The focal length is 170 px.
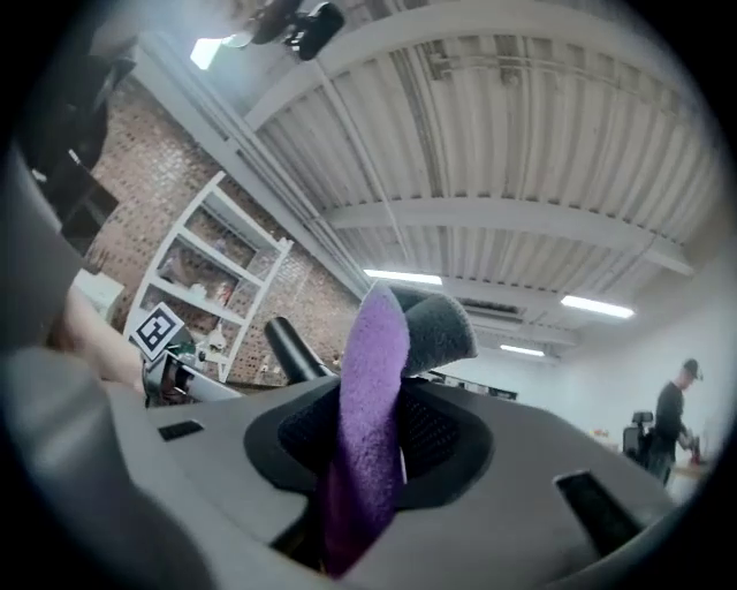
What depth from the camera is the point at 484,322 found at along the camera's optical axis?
339.3 cm

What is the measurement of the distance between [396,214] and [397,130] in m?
0.887

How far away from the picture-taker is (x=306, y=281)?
2.801m

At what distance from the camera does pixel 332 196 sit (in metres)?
2.263

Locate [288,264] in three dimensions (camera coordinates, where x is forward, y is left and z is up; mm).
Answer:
(2456, 1230, 383)

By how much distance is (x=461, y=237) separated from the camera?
2.106 m

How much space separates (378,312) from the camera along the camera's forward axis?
9.5 centimetres

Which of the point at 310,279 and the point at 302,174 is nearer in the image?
the point at 302,174

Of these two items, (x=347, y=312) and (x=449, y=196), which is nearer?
(x=449, y=196)

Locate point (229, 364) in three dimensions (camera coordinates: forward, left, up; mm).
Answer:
(1315, 1345, -719)

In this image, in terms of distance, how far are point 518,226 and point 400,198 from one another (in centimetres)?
132.7

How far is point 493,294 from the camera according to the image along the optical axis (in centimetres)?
255.2

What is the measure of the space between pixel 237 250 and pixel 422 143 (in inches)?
89.99

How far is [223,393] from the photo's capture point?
140mm

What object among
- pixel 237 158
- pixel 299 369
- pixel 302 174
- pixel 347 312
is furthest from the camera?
pixel 347 312

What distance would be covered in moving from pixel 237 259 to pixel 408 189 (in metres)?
2.172

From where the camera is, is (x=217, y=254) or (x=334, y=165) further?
(x=334, y=165)

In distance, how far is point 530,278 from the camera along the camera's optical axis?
6.932 feet

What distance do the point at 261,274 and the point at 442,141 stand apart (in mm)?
2509

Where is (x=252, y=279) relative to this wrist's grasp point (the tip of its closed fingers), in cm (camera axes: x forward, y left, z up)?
(134.1, 109.6, 15.1)

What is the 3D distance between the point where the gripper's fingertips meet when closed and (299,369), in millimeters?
101

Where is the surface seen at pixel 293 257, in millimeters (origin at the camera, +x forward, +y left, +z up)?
(2510, 1183, 497)

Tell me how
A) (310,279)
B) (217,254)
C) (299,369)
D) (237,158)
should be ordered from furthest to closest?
(310,279), (237,158), (217,254), (299,369)

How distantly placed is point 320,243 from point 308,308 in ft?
3.749

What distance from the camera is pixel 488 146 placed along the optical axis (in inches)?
40.73

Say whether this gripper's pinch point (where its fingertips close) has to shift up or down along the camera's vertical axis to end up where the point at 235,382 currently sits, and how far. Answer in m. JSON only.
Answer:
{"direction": "down", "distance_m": 1.206}

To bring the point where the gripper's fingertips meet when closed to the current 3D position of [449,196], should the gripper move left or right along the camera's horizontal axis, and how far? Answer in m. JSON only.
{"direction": "right", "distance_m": 0.873}
